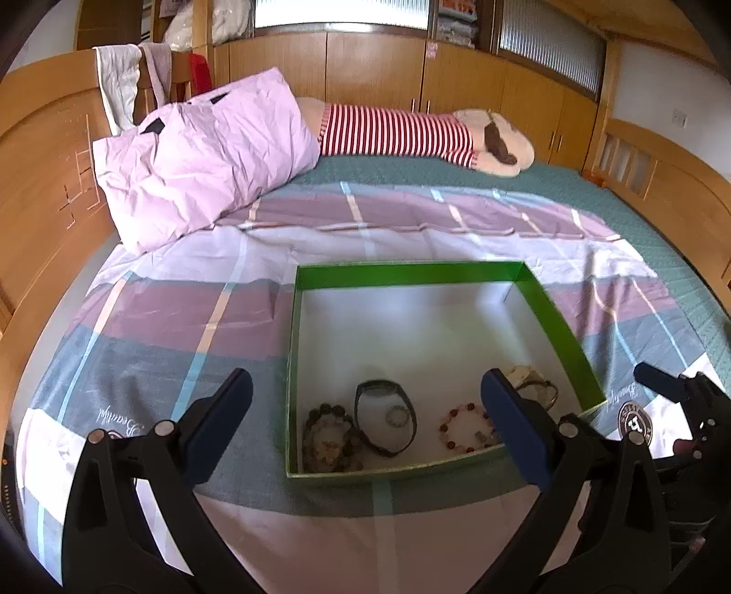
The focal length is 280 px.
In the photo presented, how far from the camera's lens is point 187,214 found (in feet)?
1.410

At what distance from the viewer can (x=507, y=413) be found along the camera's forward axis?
0.265 feet

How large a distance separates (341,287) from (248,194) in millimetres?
357

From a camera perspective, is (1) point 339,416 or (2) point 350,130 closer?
(1) point 339,416

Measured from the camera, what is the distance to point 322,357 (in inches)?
11.37

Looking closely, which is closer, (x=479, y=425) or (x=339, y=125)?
(x=479, y=425)

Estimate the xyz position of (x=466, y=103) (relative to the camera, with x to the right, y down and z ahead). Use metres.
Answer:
(0.428, -0.799, 0.946)

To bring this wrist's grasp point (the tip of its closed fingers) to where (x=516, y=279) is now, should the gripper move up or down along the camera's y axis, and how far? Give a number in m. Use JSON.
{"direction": "up", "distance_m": 0.050}

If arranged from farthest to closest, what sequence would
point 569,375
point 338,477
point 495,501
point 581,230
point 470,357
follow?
point 581,230 > point 470,357 > point 569,375 > point 495,501 > point 338,477

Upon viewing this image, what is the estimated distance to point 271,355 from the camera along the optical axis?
0.287 meters

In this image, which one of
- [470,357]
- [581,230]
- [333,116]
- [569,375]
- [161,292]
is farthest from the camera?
[333,116]

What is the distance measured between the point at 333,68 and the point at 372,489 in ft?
3.925

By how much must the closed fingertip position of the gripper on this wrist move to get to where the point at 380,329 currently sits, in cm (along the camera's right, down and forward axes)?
(1.8, 0.9, 19.1)

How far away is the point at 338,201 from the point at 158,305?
398 mm

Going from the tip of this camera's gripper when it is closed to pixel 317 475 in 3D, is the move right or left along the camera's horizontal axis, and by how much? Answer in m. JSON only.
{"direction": "left", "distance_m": 0.029}

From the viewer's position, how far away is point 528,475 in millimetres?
59

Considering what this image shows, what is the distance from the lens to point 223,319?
0.318 m

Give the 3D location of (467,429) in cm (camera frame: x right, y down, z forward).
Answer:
(9.7, 13.2, 23.3)

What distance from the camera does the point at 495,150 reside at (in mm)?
786

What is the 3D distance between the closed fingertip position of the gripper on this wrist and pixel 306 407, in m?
0.148

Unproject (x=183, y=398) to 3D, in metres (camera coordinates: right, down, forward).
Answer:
(-0.191, 0.113, 0.235)

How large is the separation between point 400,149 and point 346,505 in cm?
92.6

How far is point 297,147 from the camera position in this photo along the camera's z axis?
60.3 cm

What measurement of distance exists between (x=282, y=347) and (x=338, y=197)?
0.387 m

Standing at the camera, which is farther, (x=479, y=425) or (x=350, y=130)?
(x=350, y=130)

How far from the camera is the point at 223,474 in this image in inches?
7.32

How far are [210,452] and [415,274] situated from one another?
0.274 metres
